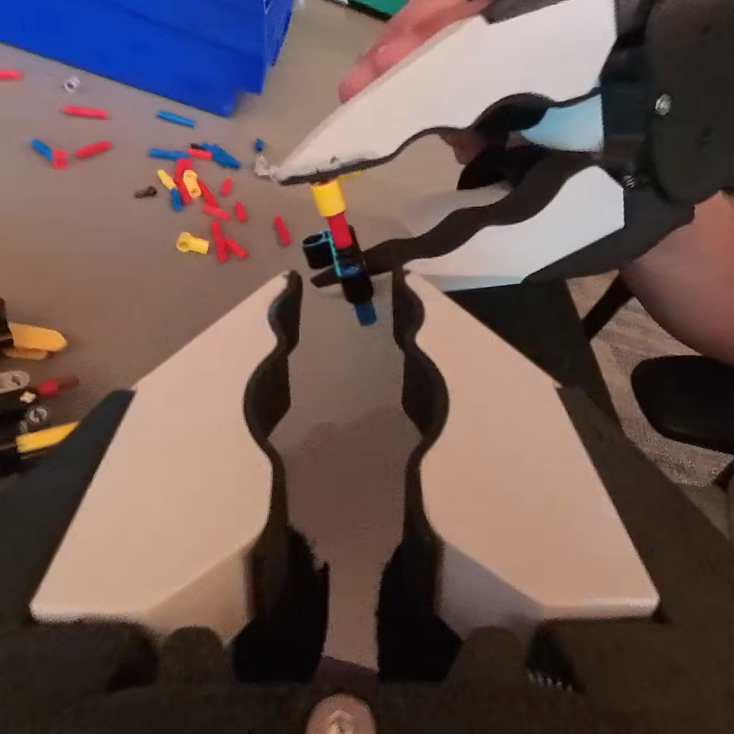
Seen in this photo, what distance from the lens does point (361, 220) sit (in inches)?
14.99

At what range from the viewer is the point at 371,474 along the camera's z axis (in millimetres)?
250

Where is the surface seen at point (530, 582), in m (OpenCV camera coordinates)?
(0.018, 0.024, 0.068)

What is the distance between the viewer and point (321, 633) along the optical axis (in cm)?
20.1

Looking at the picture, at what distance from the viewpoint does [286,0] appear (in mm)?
469

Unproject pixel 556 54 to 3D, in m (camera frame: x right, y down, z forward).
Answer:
(0.050, -0.084, 0.150)

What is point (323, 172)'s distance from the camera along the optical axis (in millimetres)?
141

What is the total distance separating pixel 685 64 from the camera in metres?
0.17

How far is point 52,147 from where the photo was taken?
0.32 m

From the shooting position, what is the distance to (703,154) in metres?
0.18

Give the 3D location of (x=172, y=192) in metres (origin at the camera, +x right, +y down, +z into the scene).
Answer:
(-0.110, -0.100, 0.320)

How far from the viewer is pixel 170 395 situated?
9.2 cm
